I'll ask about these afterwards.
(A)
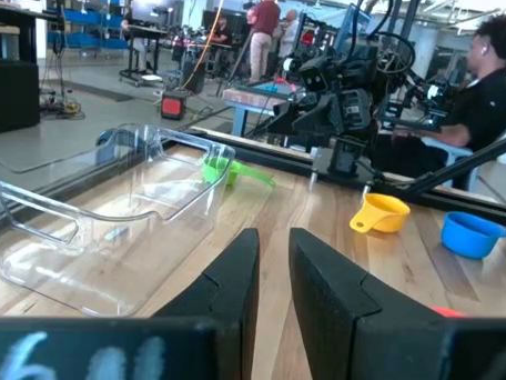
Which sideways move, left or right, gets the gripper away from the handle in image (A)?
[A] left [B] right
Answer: [B]
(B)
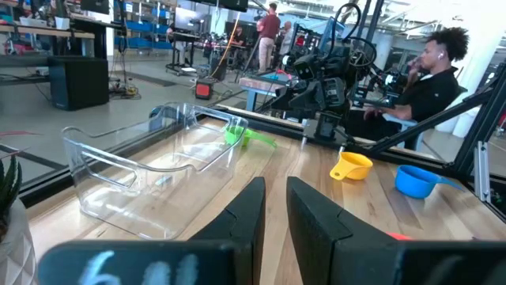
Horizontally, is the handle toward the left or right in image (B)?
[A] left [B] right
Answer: [A]
